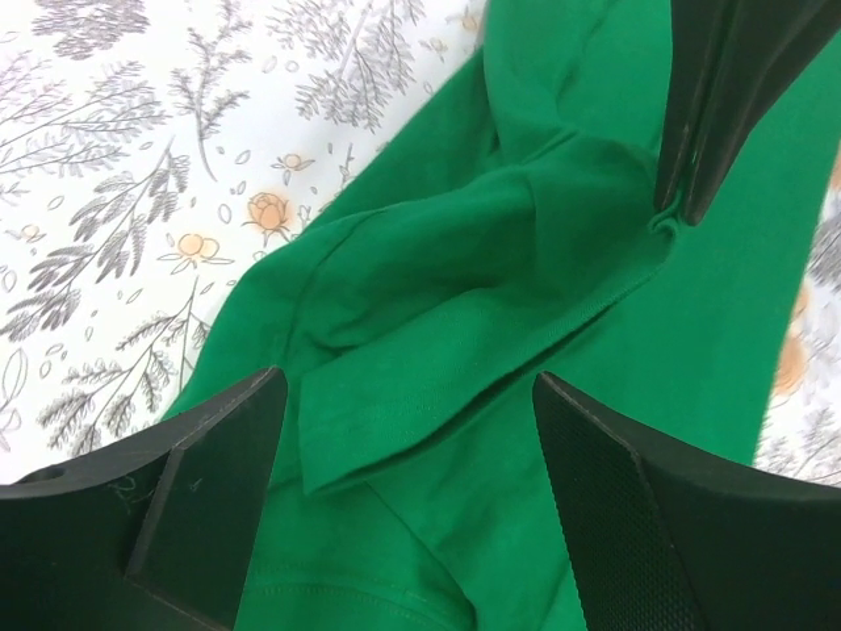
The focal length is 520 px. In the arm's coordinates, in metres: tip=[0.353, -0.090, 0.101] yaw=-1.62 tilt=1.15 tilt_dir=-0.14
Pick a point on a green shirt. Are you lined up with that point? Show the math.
Green shirt: at (434, 342)
Spot straight below the gripper: (386, 397)
Offset right in the image ≈ 0.017 m
Offset up in the image ≈ 0.021 m
Image right, in the arm's axes = (cos(yaw), sin(yaw)) = (cos(-1.62), sin(-1.62)) = (-0.049, -0.999)
Image up, in the arm's axes = (-sin(yaw), cos(yaw)) = (0.999, -0.049)
Move = offset right * image right + offset up * image up = 0.017 * (-0.049, -0.999) + 0.021 * (0.999, -0.049) = (0.020, -0.018) m
New position = tip + move = (0.353, -0.090) + (0.020, -0.018) = (0.373, -0.108) m
Length of the move = sqrt(0.020^2 + (-0.018)^2) = 0.027 m
Lined up (within 0.02 m)? 0.027 >= 0.02, so no
